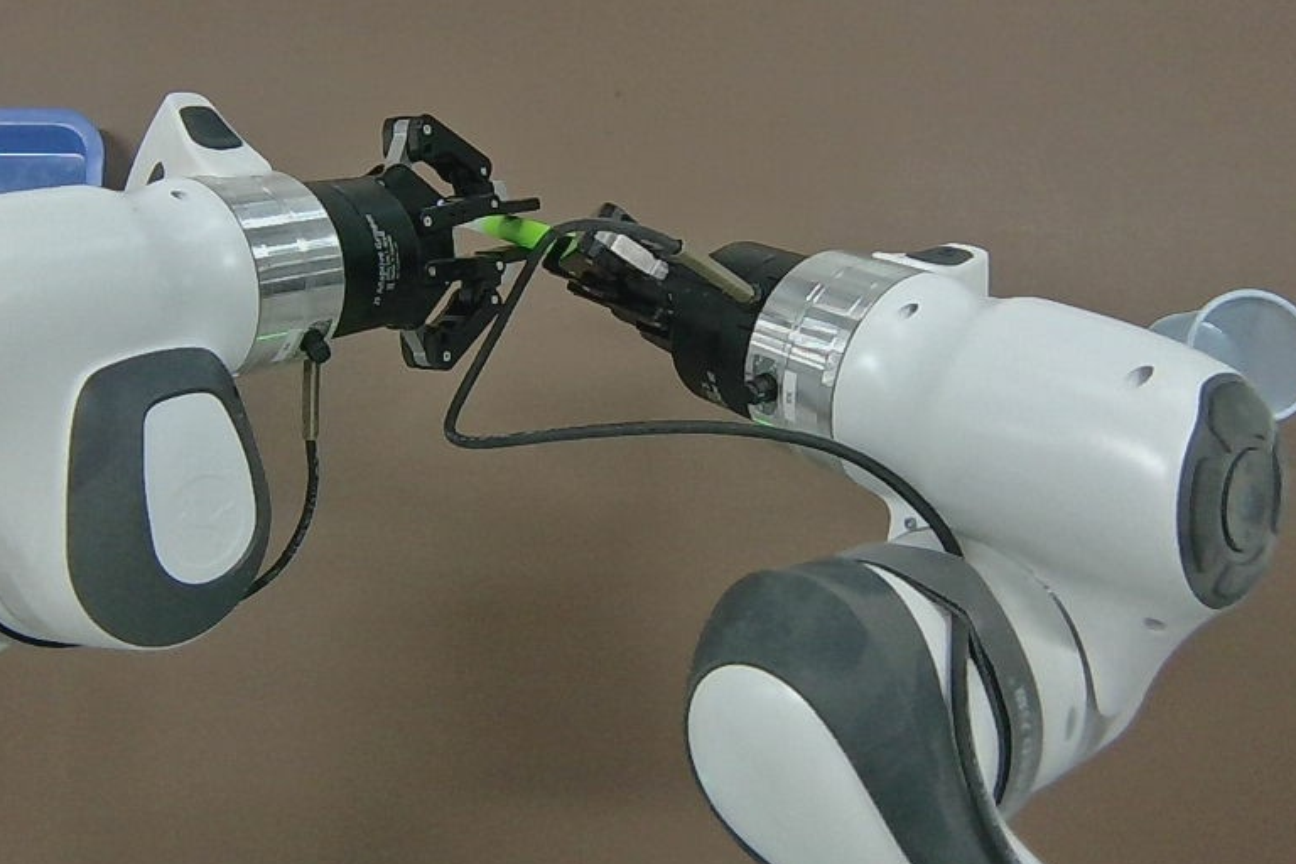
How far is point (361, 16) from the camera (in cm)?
91.9
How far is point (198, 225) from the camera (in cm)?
46.1
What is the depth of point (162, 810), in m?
0.821
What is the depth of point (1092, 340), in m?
0.374
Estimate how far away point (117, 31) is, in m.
0.898
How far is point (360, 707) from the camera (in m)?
0.838
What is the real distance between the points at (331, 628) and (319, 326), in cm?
41.7
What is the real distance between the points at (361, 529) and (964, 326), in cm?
56.8
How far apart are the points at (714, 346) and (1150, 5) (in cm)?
63.8
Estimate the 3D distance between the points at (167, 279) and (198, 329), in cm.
2.5
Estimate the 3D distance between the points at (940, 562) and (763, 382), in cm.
9.8
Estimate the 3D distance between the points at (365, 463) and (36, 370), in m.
0.469
